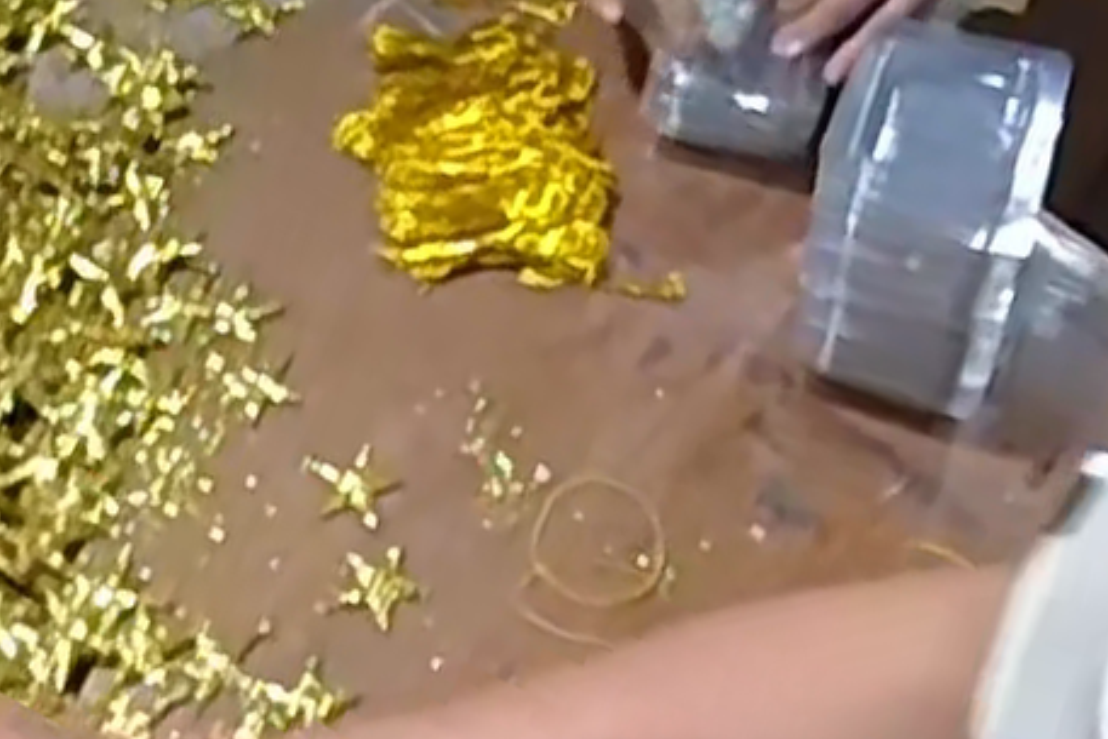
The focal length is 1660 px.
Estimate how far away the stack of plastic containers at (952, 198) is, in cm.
68.3
